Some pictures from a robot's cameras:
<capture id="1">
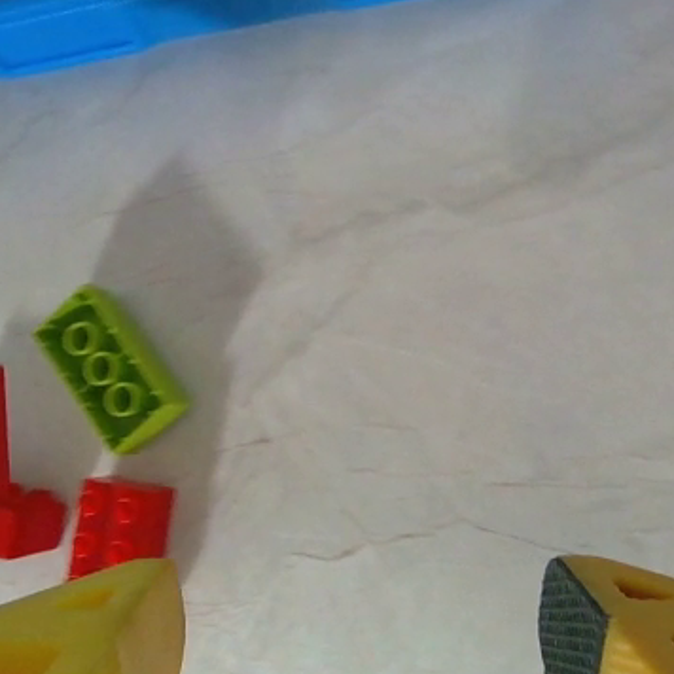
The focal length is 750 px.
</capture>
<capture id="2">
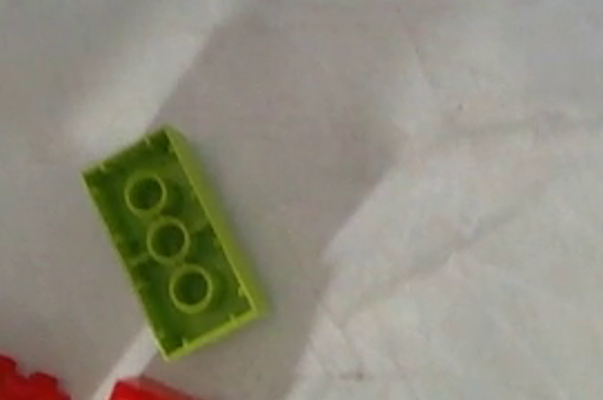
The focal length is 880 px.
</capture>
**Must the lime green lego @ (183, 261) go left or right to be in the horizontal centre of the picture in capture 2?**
right

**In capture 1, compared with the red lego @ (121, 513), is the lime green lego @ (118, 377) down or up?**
up

